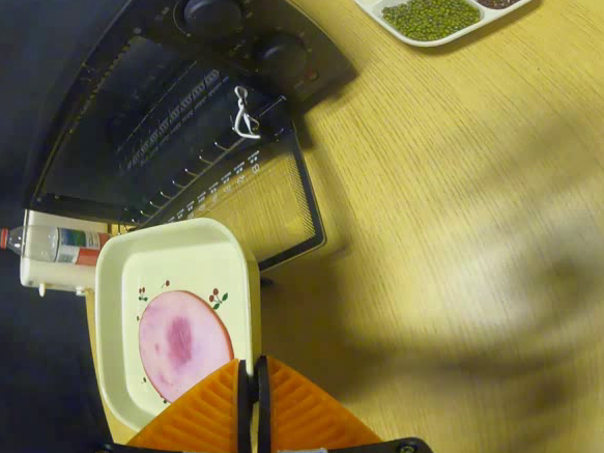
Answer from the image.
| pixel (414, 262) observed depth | 0.209 metres |
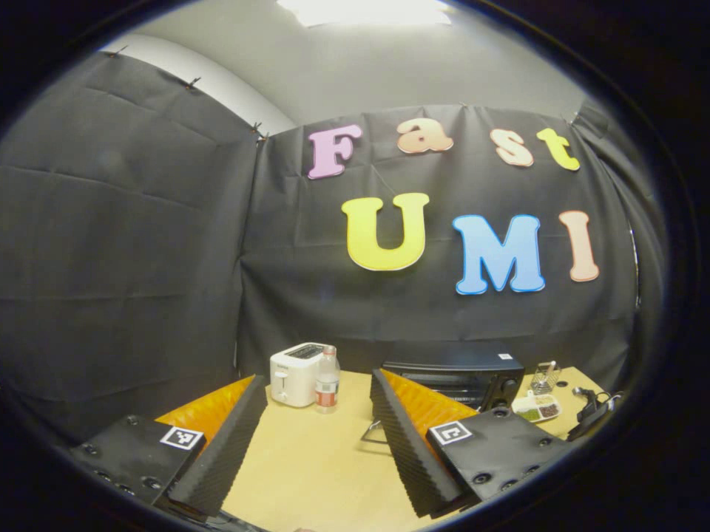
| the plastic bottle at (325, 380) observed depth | 0.537 metres |
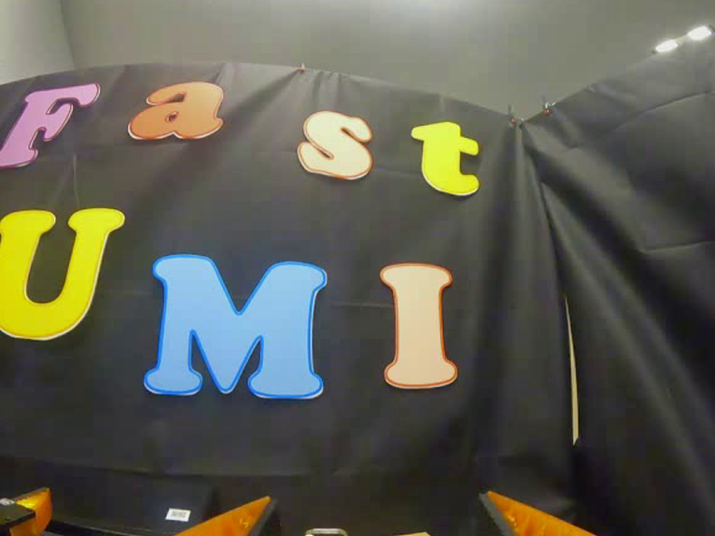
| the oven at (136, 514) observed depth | 0.343 metres |
